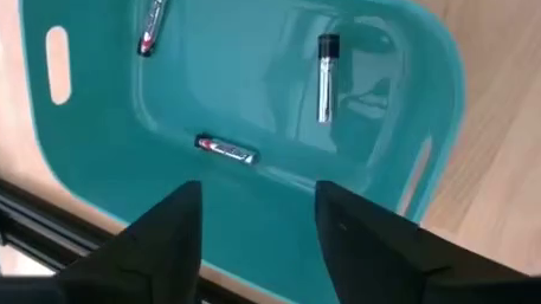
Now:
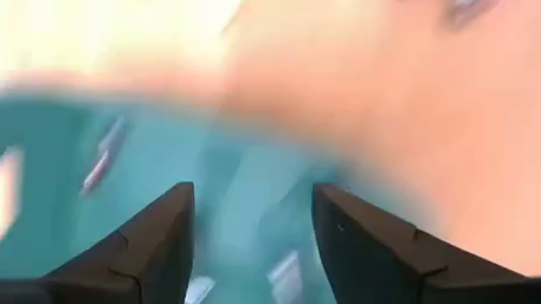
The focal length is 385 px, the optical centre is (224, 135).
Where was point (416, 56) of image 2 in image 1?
out of view
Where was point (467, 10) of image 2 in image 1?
out of view
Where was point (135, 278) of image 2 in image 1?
on the gripper
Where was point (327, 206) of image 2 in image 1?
on the gripper
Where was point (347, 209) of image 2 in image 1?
on the gripper
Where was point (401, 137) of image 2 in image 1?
out of view
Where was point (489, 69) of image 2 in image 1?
out of view
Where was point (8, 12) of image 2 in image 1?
out of view
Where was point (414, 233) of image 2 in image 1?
on the gripper
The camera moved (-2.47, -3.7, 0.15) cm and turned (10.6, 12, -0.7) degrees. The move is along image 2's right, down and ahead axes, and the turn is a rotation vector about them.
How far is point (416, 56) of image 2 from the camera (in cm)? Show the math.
Same point in image 1: out of view, so can't triangulate
Depth ≈ 18.8 cm
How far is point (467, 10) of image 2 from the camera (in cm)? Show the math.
Same point in image 1: out of view, so can't triangulate
Depth ≈ 17.8 cm
